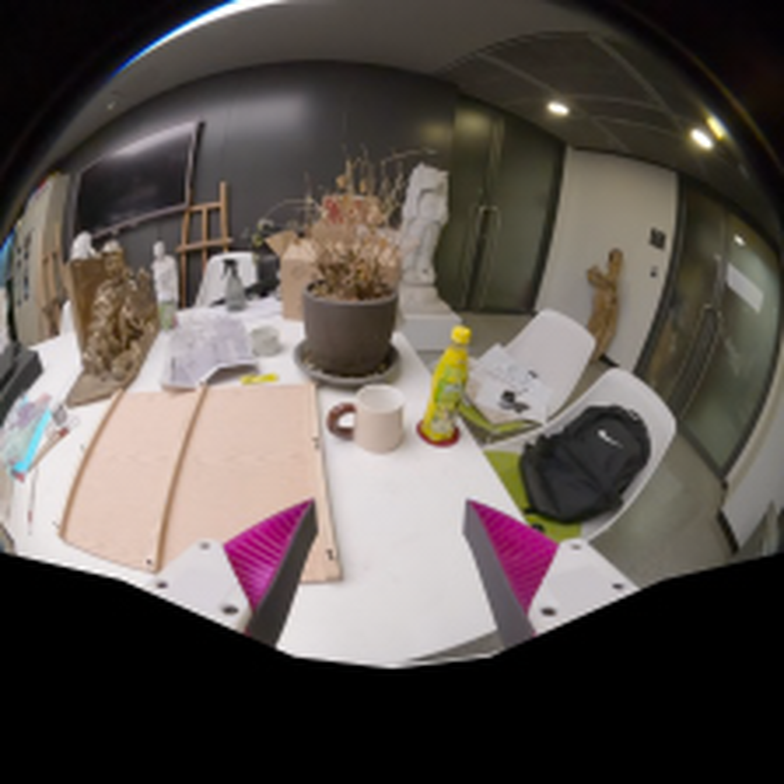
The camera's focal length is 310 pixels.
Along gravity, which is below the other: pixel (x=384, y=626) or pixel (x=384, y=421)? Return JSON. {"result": "pixel (x=384, y=626)"}
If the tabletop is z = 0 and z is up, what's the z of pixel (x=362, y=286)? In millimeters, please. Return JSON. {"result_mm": 222}
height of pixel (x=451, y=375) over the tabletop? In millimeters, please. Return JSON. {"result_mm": 154}
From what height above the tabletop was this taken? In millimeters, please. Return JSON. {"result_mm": 415}
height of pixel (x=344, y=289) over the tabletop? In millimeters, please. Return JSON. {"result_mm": 209}
